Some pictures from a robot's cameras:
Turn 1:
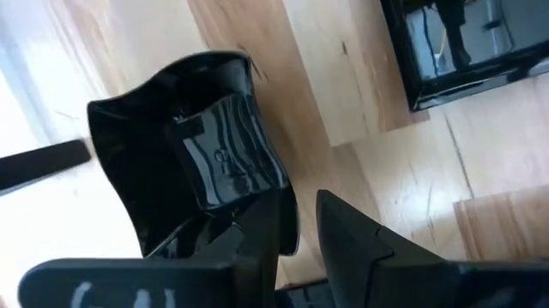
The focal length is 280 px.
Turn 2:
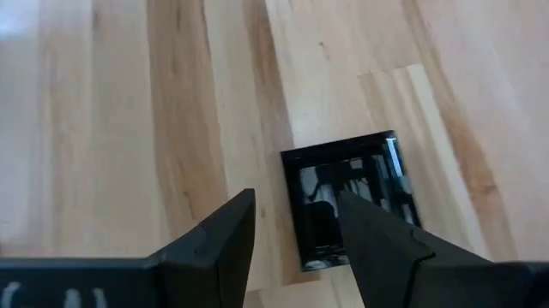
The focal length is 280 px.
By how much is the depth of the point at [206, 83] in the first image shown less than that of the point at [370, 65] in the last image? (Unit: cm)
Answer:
5.0 cm
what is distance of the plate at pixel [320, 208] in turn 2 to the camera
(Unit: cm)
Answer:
14.6 cm
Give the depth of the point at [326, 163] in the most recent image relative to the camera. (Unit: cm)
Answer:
15.2 cm
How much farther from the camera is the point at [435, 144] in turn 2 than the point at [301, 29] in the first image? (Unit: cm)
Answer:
3.5 cm
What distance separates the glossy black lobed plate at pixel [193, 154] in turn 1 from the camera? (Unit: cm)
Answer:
14.5 cm
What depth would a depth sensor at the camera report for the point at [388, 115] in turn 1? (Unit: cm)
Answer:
12.1 cm
